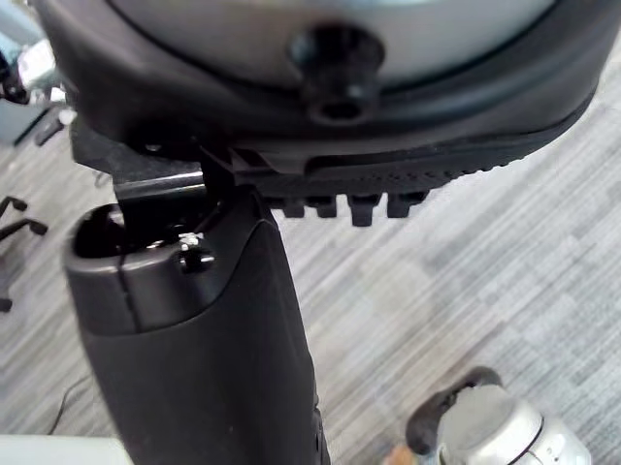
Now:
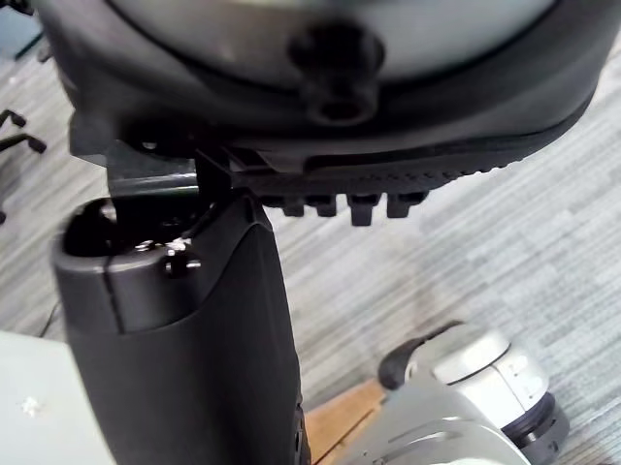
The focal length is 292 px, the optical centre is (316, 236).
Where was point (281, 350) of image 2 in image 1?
on the gripper
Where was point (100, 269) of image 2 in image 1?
on the gripper
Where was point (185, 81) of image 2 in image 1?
on the gripper
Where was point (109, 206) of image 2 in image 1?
on the gripper
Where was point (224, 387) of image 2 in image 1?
on the gripper
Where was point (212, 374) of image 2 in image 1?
on the gripper
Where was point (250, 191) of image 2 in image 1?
on the gripper
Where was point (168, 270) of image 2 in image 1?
on the gripper
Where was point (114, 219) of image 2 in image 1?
on the gripper
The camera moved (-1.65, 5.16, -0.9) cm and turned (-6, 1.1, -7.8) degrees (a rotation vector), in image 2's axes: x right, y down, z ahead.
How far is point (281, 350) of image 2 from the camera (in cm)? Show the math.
Same point in image 1: it moves with the camera, so can't triangulate
Depth by eye ~ 7.2 cm
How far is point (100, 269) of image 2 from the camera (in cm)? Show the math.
Same point in image 1: it moves with the camera, so can't triangulate
Depth by eye ~ 3.9 cm
